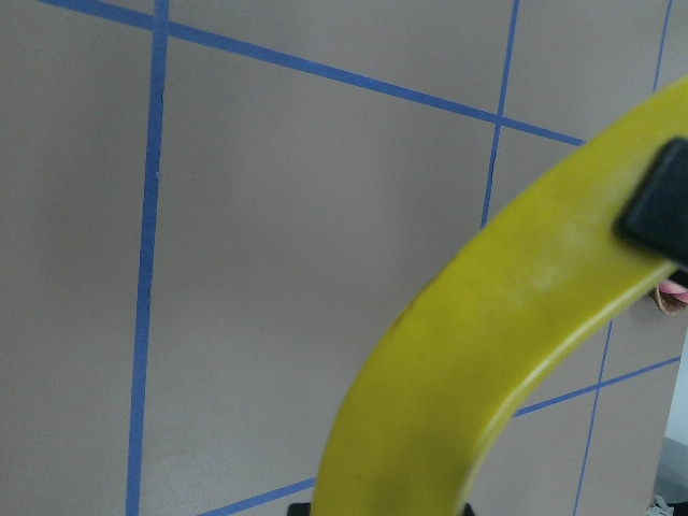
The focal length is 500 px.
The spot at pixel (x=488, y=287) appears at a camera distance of 10.2 cm.
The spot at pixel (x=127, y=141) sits 34.8 cm from the camera.
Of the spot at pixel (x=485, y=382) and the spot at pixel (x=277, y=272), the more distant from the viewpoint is the spot at pixel (x=277, y=272).
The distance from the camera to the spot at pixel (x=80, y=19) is 31.8 cm.
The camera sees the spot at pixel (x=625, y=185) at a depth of 9.7 cm.
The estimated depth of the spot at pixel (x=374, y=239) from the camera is 50.4 cm.
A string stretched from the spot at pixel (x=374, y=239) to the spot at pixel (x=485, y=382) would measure 40.9 cm.
